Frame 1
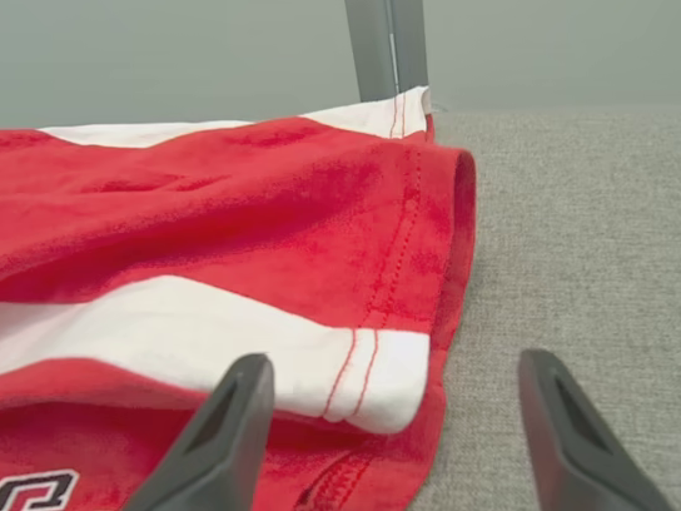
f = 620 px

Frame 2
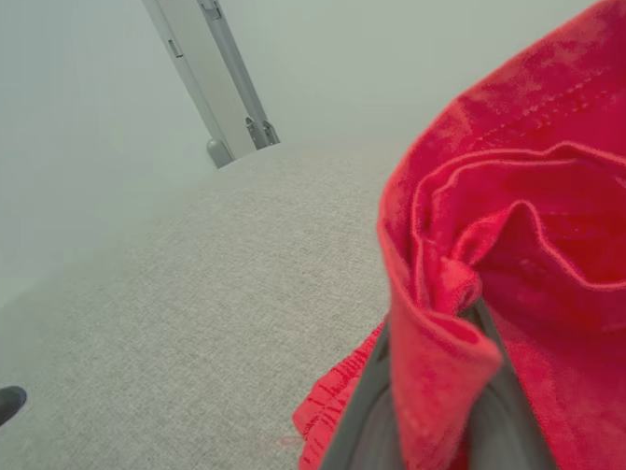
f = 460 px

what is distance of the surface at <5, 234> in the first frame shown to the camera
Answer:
7.5 inches
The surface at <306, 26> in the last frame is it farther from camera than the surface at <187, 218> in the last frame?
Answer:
yes
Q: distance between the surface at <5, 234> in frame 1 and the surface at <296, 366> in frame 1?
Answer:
4.3 inches
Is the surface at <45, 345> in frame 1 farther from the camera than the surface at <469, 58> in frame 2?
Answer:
no
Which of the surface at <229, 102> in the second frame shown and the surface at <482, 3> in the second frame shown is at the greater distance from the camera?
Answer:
the surface at <229, 102> in the second frame shown
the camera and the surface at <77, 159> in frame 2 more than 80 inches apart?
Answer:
no
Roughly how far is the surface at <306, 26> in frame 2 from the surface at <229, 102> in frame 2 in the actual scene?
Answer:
12.6 inches
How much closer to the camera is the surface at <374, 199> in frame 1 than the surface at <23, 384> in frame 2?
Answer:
7.2 inches
